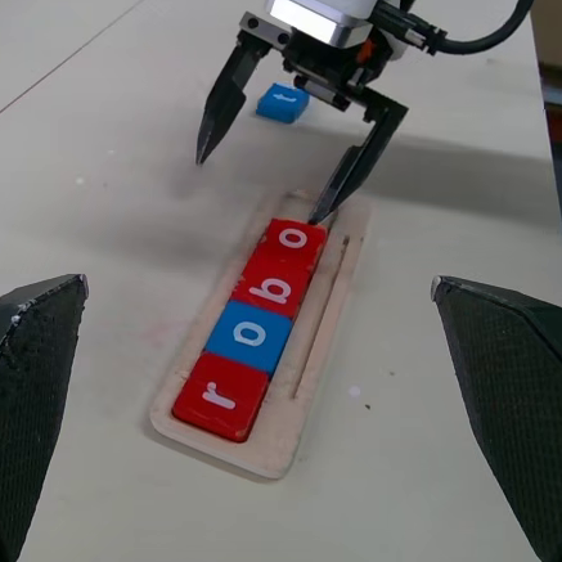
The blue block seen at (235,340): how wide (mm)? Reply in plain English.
Measured across, the blue block seen at (235,340) comes to 31 mm.
